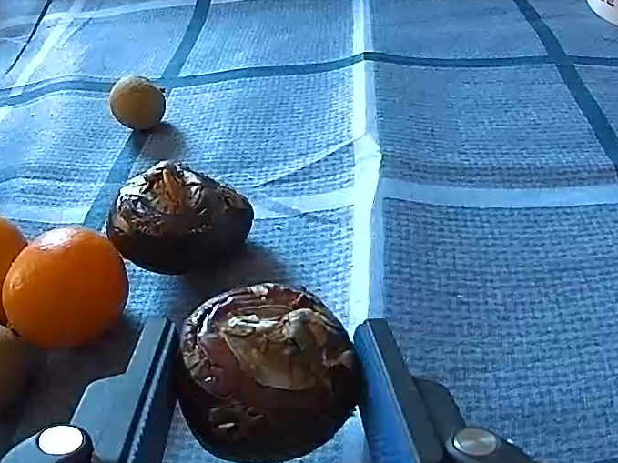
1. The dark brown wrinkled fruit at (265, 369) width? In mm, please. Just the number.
36
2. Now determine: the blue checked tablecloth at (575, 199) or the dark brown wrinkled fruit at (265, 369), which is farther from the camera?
blue checked tablecloth
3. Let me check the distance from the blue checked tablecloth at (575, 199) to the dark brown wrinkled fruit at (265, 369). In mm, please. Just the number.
137
